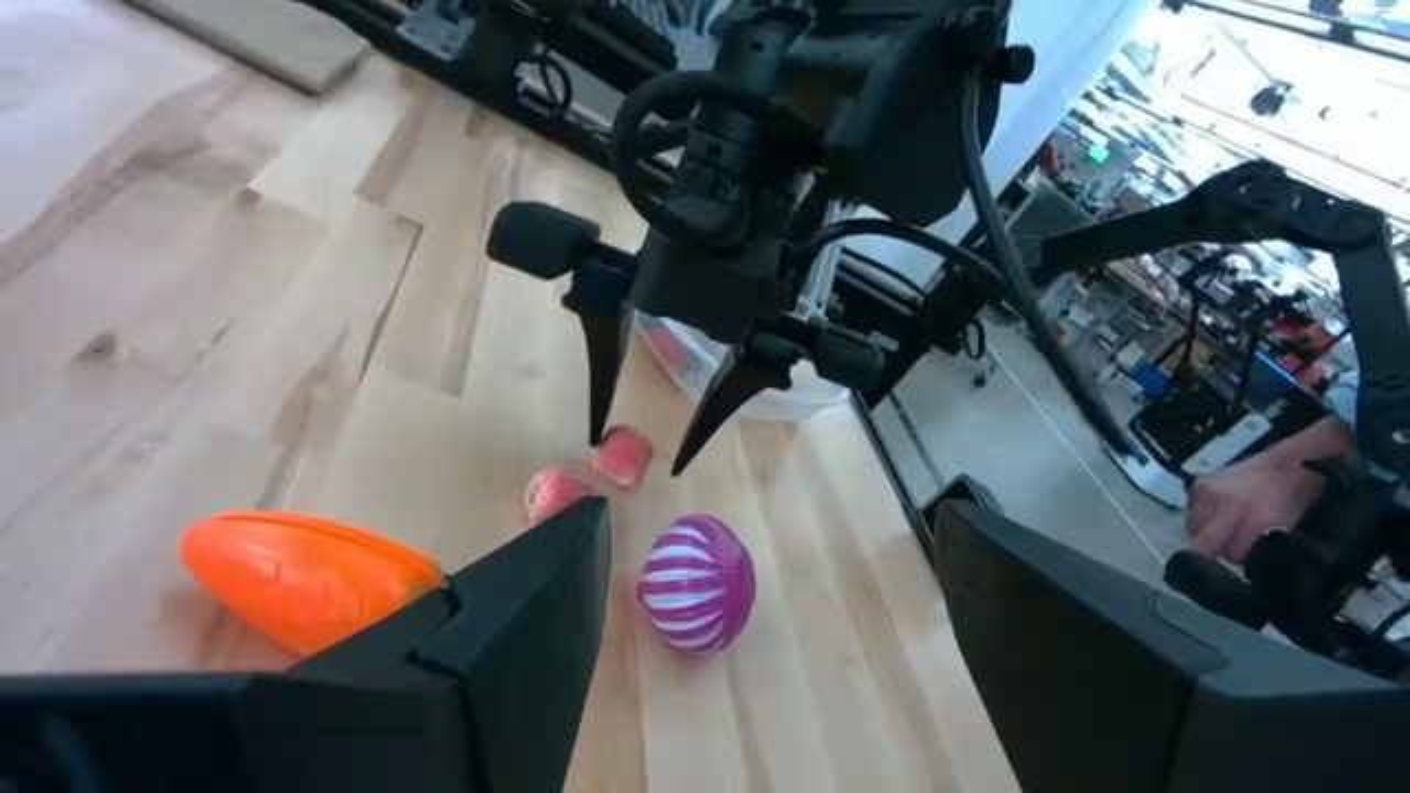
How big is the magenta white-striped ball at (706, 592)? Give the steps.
True size ~ 5.0 cm
Opposite edges: (656, 542), (742, 628)
Apparent size = sqrt((742 - 656)**2 + (628 - 542)**2) = 122 px
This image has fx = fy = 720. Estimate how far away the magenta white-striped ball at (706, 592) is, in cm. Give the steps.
Depth = focal length * true size / apparent size = 720 * 5.0 / 122 = 29.5 cm
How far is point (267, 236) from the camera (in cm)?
34.2
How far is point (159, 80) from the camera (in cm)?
39.0
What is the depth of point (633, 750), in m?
0.26
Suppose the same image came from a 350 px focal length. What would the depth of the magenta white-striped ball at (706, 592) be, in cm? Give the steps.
Depth = focal length * true size / apparent size = 350 * 5.0 / 122 = 14.3 cm
